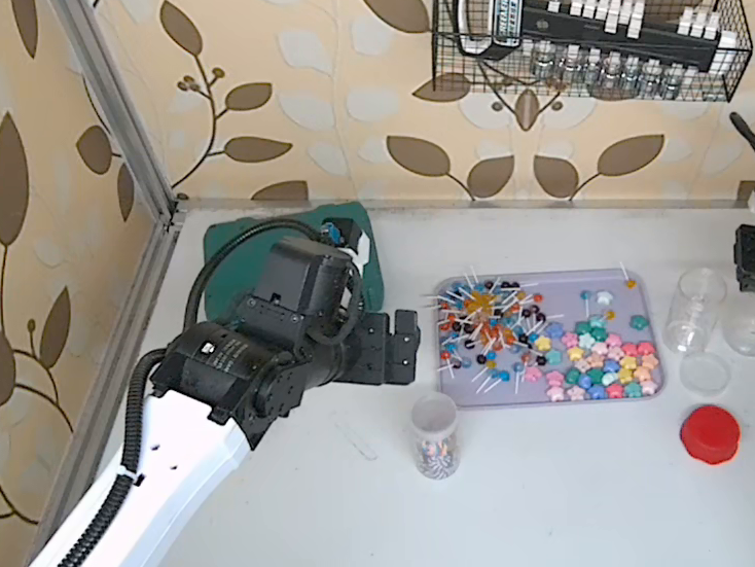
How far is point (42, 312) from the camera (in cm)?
95.8
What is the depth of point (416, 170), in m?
1.215
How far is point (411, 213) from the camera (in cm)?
122.2
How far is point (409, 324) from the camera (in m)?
0.686
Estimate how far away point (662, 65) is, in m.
0.876
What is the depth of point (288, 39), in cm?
103.7
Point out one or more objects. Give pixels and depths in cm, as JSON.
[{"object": "small clear sprinkles jar", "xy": [434, 418], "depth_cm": 88.1}, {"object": "red jar lid", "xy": [708, 432], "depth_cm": 96.0}, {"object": "black socket set rack", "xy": [583, 42], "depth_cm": 87.6}]
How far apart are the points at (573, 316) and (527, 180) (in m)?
0.268
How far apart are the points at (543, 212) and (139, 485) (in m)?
0.867
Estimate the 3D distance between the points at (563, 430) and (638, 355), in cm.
14.9
